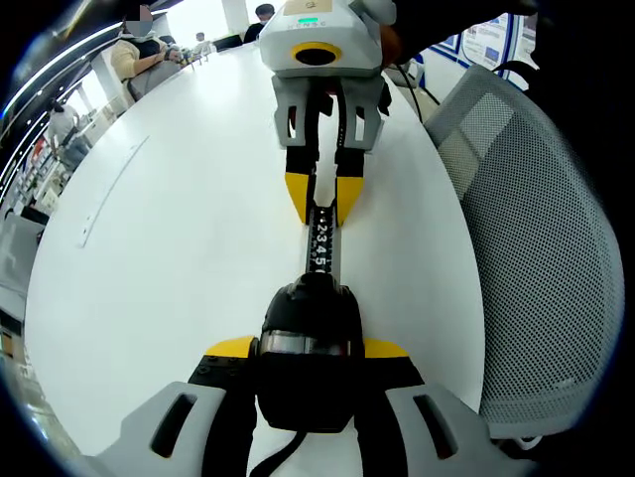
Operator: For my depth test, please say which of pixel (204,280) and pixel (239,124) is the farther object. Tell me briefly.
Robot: Ranking pixel (204,280) and pixel (239,124) by depth, the farther comes out as pixel (239,124).
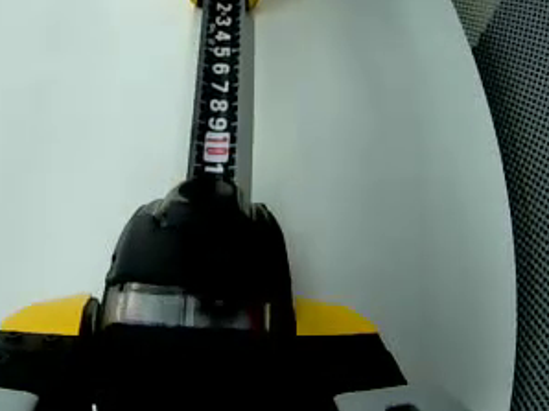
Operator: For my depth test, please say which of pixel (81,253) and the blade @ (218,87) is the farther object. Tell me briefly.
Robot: Ranking pixel (81,253) and the blade @ (218,87) by depth, the farther comes out as the blade @ (218,87).
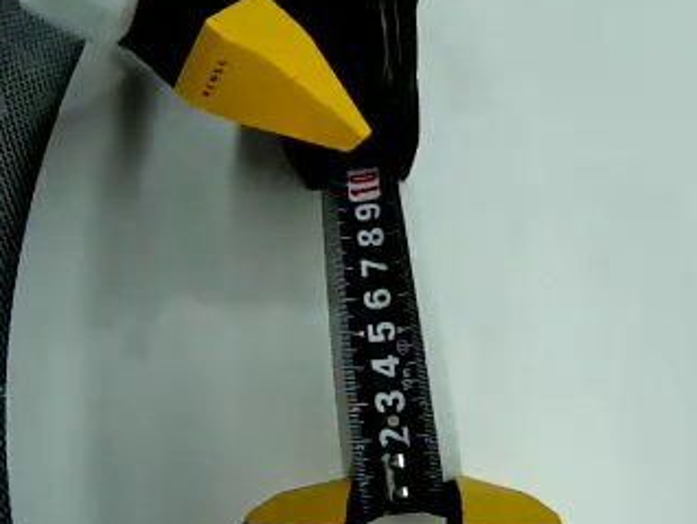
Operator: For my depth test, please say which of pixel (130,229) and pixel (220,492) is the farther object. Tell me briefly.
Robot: Ranking pixel (130,229) and pixel (220,492) by depth, the farther comes out as pixel (130,229).
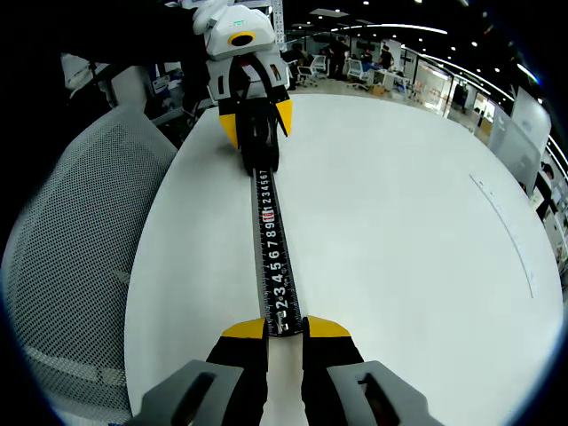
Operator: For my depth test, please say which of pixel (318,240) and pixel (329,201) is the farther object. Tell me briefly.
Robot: Ranking pixel (318,240) and pixel (329,201) by depth, the farther comes out as pixel (329,201).
